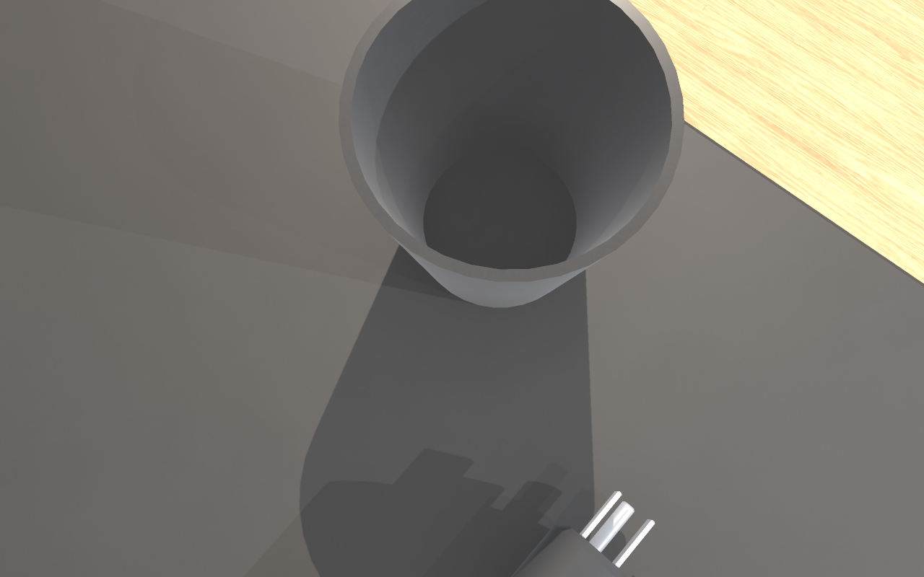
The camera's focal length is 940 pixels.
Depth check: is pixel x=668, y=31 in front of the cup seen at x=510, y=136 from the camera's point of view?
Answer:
no
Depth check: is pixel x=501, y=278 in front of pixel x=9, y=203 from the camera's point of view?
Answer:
yes
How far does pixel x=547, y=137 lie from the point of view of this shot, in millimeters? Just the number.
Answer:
308
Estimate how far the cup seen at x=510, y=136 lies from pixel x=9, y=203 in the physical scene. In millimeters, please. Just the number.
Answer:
176
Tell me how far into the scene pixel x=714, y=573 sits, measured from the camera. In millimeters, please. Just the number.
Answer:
300
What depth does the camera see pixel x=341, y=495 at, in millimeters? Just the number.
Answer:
306
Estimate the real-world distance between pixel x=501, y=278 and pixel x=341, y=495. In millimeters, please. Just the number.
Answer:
122
